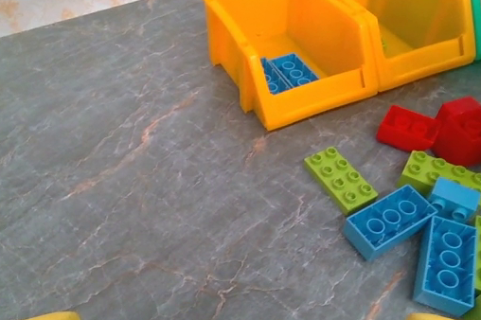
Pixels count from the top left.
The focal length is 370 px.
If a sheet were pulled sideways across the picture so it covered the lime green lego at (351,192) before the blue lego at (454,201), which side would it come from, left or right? left
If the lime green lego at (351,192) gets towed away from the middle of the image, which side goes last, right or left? left
